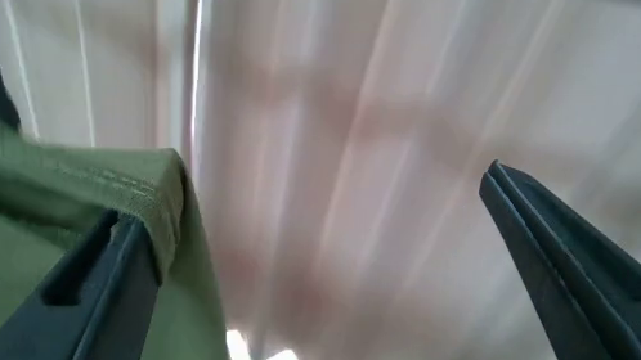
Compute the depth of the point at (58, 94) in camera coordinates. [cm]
I'd estimate 73.2 centimetres.
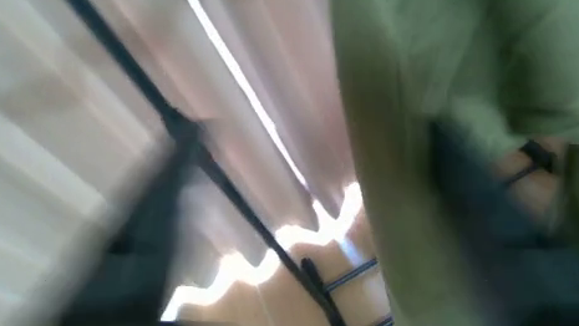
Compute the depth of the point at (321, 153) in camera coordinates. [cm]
I'd estimate 103.9 centimetres.
